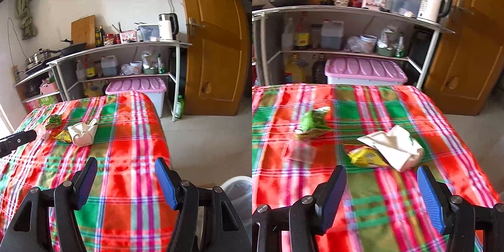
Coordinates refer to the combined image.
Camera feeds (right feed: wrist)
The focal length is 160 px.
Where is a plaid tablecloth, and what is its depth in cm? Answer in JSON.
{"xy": [255, 179], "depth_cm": 16.4}
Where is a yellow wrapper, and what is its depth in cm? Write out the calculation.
Position in the image: (366, 157)
Edges: (347, 155), (381, 157)
Apparent span = sqrt((381 - 347)**2 + (157 - 155)**2) = 34 px
True span ~ 4.8 cm
Distance from the camera = focal length * true span / apparent span = 160 * 4.8 / 34 = 22.6 cm
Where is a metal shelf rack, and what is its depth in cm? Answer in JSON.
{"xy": [346, 9], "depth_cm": 59.9}
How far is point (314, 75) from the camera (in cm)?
113.2
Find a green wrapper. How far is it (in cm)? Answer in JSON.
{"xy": [312, 122], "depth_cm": 22.6}
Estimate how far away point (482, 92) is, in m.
1.347
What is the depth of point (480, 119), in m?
1.562
